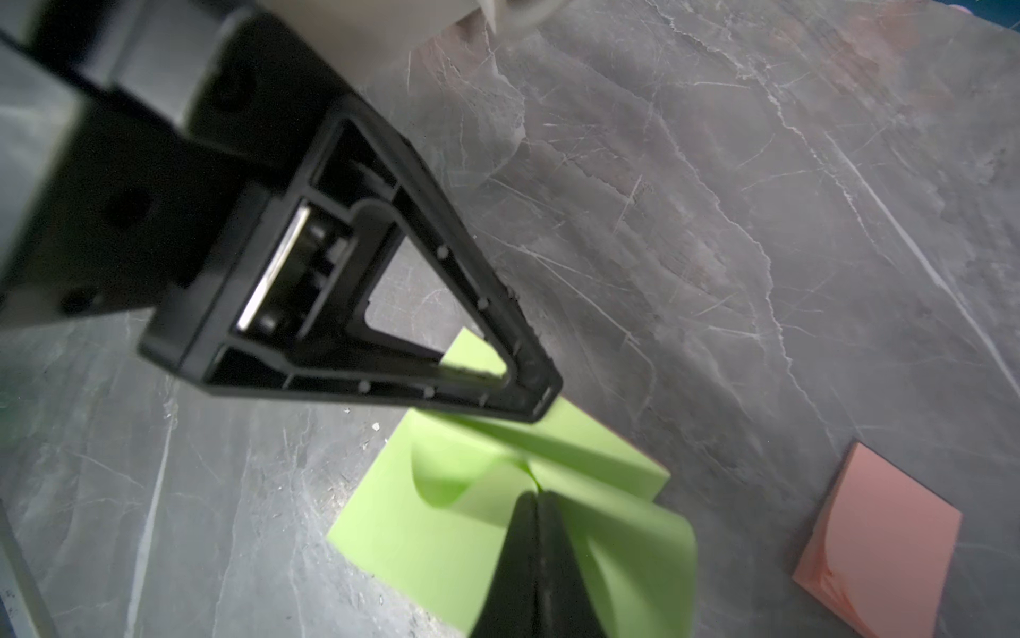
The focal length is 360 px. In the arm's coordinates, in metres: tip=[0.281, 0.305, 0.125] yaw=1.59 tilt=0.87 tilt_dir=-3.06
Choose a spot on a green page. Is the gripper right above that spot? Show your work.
Green page: pixel (550, 455)
Spot straight below the gripper: (542, 493)
Offset right in the image ≈ 0.006 m
Offset up in the image ≈ 0.014 m
Image right, in the arm's axes = (cos(yaw), sin(yaw)) = (cos(1.59), sin(1.59)) = (-0.019, 1.000)
Image up, in the arm's axes = (-sin(yaw), cos(yaw)) = (-1.000, -0.019)
Move = offset right × image right + offset up × image up = 0.006 × (-0.019, 1.000) + 0.014 × (-1.000, -0.019) = (-0.014, 0.006) m
New position = tip + move = (0.281, 0.305) + (-0.014, 0.006) = (0.267, 0.311) m
Length of the move = √((-0.014)² + 0.006²) = 0.015 m
Lined up (within 0.02 m)? 0.015 < 0.02, so yes
